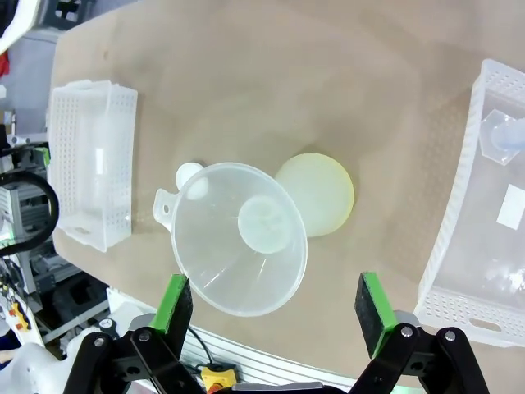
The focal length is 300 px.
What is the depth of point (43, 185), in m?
0.438
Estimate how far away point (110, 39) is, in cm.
47.4
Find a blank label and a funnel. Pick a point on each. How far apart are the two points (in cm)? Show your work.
Blank label: pixel (513, 207), depth ≈ 27.6 cm
Funnel: pixel (234, 223), depth ≈ 23.0 cm
Offset across the image ≈ 33.6 cm
Depth offset = 27.6 − 23.0 = 4.6 cm
Distance = √(offset across the image² + depth offset²) = √(33.6² + 4.6²) = 33.9 cm
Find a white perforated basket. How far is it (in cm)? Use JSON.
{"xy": [92, 114], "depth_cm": 51.8}
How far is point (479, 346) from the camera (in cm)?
31.3
